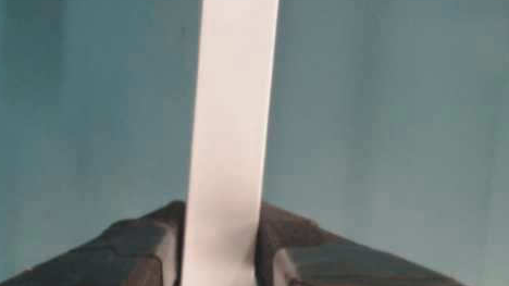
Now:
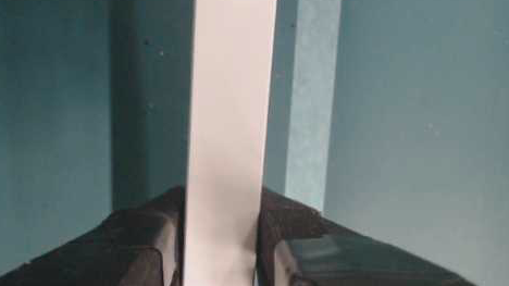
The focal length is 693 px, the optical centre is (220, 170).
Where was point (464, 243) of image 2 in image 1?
[340, 199]
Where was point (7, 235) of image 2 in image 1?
[115, 185]
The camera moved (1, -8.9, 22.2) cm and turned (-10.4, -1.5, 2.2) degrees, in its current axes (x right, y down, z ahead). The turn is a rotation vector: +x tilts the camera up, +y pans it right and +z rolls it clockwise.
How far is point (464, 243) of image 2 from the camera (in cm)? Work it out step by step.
Same point in image 1: (340, 199)
Lens distortion: small
Corrected for the turn = (340, 199) rotated by (10.4, 1.5, -2.2) degrees = (359, 67)
Disparity in y = 67 - 243 = -176 px
Pixels from centre = 67 - 170 = -103 px
Depth = (focal length * move down - pixels from centre * move ahead) / disparity = (693 * (-8.9) - (-103) * 22.2) / (-176) = (-6167.7 - (-2286.6)) / (-176) = -3881.1 / (-176) = 22.1 cm
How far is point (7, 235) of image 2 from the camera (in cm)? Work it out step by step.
Same point in image 1: (115, 185)
Lens distortion: small
Corrected for the turn = (115, 185) rotated by (10.4, 1.5, -2.2) degrees = (131, 62)
Disparity in y = 62 - 235 = -173 px
Pixels from centre = 62 - 170 = -108 px
Depth = (focal length * move down - pixels from centre * move ahead) / disparity = (693 * (-8.9) - (-108) * 22.2) / (-173) = (-6167.7 - (-2397.6)) / (-173) = -3770.1 / (-173) = 21.8 cm
